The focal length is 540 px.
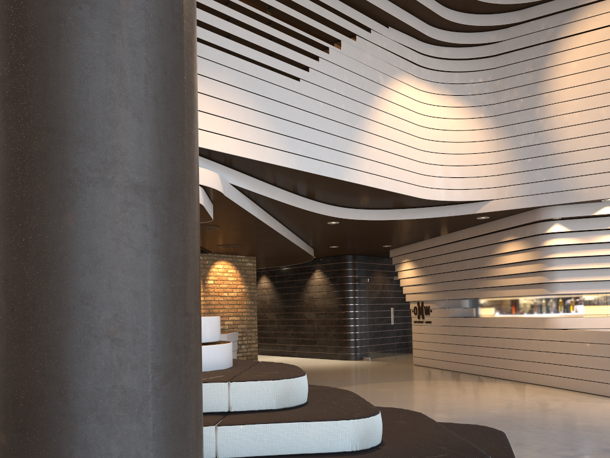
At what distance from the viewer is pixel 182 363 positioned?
0.90 m

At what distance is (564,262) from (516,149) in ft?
6.03

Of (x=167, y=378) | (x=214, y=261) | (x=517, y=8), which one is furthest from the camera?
(x=214, y=261)

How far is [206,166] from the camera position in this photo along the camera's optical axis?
572 centimetres

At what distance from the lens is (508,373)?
928 cm

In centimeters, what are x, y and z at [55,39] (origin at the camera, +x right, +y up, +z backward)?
(-38, 29, -87)

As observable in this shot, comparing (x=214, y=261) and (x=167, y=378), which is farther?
(x=214, y=261)

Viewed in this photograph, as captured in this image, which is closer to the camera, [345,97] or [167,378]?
[167,378]

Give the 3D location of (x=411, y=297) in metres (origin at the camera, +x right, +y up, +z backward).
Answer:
(2.43, -1.56, -12.33)

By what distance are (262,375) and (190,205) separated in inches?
88.6

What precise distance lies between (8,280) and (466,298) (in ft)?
36.4

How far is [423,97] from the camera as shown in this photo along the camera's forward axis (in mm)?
8373

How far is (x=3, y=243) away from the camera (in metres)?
0.84

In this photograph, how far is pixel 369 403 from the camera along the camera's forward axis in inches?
122

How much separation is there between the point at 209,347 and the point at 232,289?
27.5 feet

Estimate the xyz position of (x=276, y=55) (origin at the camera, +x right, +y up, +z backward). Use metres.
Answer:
(-0.32, 1.93, -6.38)

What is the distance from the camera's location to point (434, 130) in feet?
27.6

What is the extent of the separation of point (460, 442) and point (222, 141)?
378cm

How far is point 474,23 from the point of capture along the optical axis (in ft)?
27.6

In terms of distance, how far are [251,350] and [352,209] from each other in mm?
4741

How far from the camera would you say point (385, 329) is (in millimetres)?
13268

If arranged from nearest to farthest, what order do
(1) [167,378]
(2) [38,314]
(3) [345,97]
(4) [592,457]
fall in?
(2) [38,314]
(1) [167,378]
(4) [592,457]
(3) [345,97]

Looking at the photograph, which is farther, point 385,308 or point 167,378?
point 385,308
